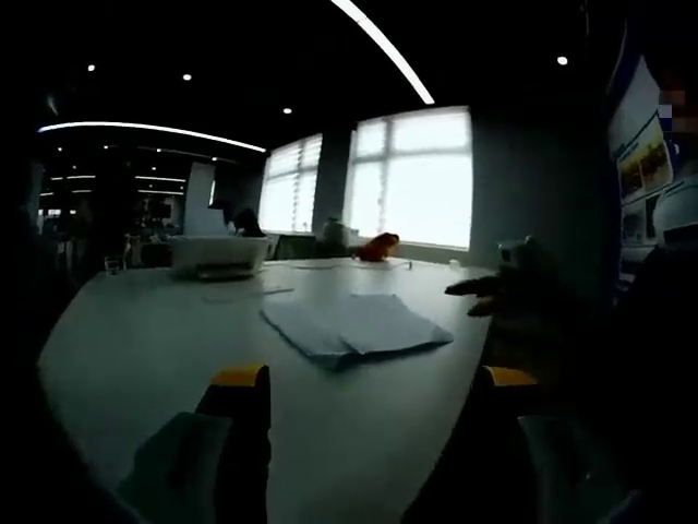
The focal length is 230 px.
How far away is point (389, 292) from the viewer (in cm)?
78.5

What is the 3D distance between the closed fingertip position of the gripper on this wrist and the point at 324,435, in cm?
12.4

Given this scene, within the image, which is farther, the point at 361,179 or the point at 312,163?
the point at 312,163

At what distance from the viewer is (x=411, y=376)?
0.938 ft

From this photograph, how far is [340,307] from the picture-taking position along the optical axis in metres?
0.566

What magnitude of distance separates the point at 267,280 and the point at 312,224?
283.1 cm

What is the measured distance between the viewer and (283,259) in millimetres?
1900

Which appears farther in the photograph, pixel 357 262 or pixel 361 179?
pixel 361 179

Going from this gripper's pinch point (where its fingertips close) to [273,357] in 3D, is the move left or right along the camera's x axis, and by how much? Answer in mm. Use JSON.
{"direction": "left", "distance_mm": 134}

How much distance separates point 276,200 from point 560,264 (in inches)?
177.47

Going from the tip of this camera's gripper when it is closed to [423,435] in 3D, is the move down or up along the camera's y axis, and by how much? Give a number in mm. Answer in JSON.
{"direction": "down", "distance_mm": 118}

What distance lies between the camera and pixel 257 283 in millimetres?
715

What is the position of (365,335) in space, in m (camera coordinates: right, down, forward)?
(-0.002, 0.132, 0.400)

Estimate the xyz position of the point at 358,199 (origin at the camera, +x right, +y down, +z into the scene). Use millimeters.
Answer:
(-122, -854, 3051)

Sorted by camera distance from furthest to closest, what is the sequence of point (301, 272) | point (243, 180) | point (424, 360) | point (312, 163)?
point (243, 180), point (312, 163), point (301, 272), point (424, 360)

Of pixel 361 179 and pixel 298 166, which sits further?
pixel 298 166

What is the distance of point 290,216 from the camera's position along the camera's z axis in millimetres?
3827

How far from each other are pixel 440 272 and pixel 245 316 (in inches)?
48.69

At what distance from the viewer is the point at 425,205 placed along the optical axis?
2505mm

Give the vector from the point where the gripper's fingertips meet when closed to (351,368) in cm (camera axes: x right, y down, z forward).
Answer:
(-1.9, 9.7, 17.2)

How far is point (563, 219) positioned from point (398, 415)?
7.895ft

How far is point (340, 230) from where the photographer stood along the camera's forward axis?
2.601m

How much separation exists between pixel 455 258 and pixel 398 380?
87.65 inches

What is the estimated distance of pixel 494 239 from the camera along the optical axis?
6.744 feet

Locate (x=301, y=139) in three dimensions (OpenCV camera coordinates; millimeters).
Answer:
(-1190, -2223, 3622)

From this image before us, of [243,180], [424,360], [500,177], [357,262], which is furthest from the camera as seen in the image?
[243,180]

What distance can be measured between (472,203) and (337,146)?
2.167 m
